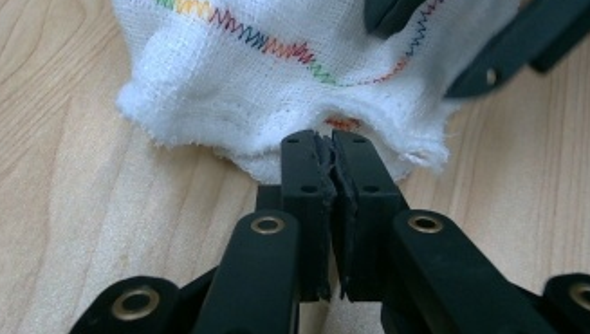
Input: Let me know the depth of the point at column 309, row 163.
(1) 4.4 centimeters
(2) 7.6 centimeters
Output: 2
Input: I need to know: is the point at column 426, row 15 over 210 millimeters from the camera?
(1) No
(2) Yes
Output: 1
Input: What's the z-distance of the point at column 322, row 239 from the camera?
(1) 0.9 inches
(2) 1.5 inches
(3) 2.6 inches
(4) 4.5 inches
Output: 3
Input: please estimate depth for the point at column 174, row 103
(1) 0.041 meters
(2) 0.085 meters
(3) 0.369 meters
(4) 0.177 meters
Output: 2
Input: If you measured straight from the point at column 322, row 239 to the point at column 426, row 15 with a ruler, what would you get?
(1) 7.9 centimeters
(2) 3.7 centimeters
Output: 1
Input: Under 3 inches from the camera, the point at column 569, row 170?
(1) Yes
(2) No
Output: 2
